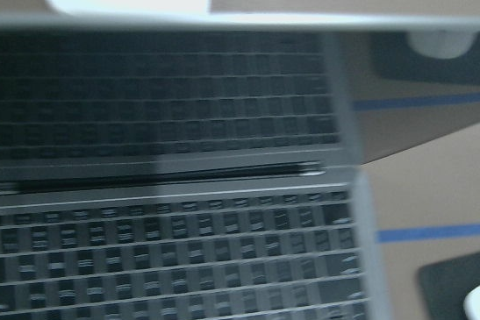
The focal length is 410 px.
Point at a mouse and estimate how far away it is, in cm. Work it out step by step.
Location: (433, 44)
Edge pixels: (409, 45), (471, 45)
Apparent span = 471 - 409 = 62 px
Physical span: about 1.8 cm
Distance = focal length * physical span / apparent span = 410 * 1.8 / 62 = 11.9 cm
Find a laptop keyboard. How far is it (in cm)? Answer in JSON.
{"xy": [110, 282], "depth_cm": 28.1}
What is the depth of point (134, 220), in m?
0.288
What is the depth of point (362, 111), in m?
0.189
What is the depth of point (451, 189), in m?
0.328
